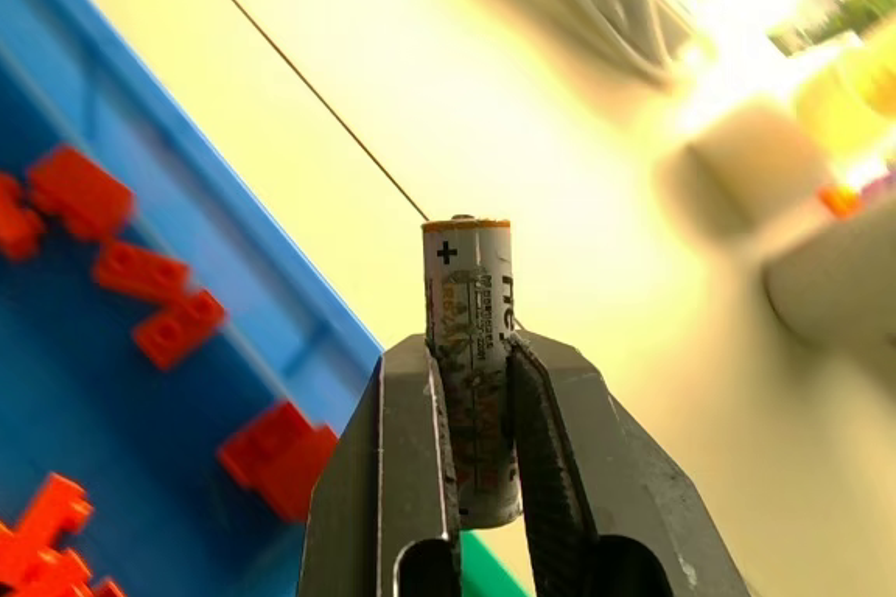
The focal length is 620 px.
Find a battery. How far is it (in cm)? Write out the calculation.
Location: (465, 249)
Edge pixels: (465, 216), (478, 527)
Size in pixels = sqrt((478 - 465)^2 + (527 - 216)^2) = 311 px
Actual size ≈ 4.8 cm
Distance from the camera = focal length * actual size / size in pixels = 620 * 4.8 / 311 = 9.6 cm
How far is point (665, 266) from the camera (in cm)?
36.4
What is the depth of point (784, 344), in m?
0.388
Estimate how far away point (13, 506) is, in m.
0.165
